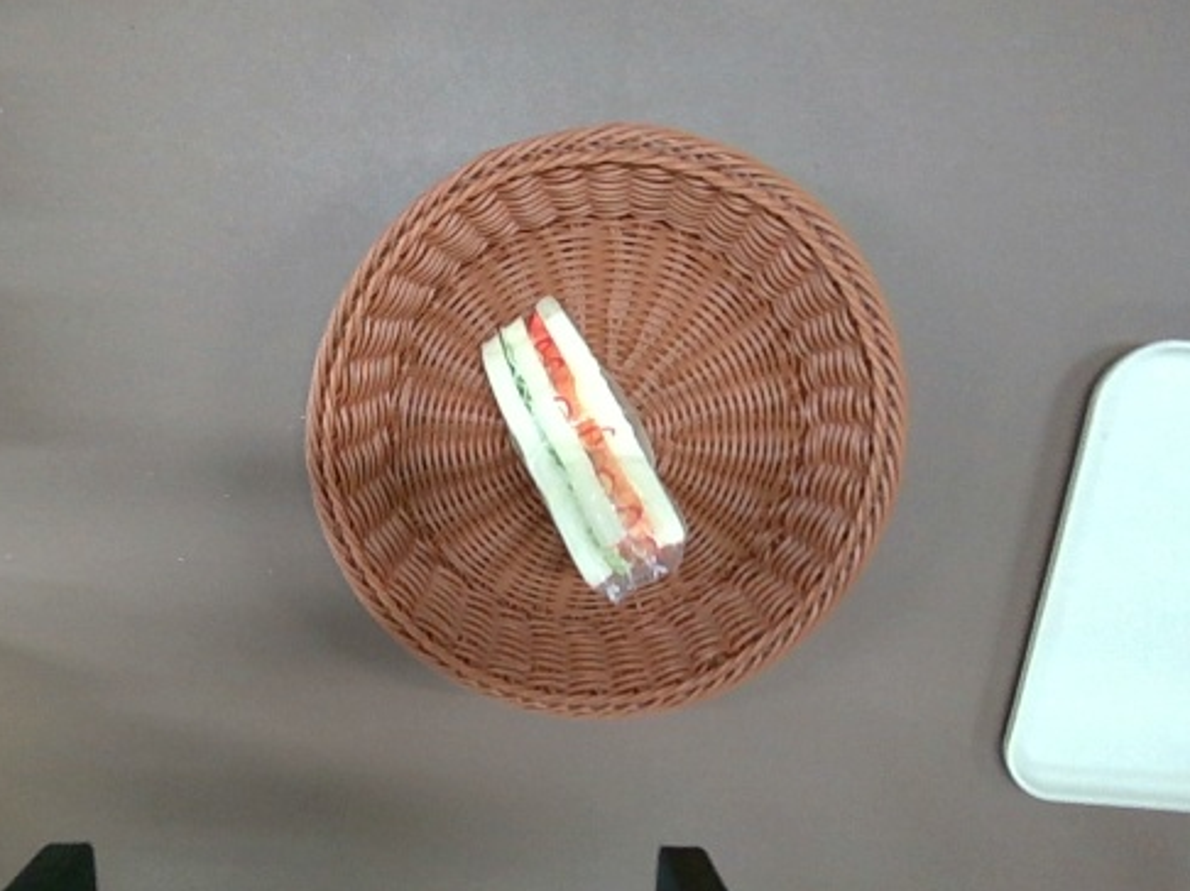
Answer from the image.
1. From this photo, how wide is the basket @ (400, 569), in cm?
Approx. 28.7 cm
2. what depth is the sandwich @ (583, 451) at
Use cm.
Approx. 43.1 cm
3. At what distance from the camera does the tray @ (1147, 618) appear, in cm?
Approx. 53.2 cm
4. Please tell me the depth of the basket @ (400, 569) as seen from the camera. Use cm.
Approx. 51.4 cm
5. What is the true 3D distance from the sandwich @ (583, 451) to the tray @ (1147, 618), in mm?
Approx. 356 mm
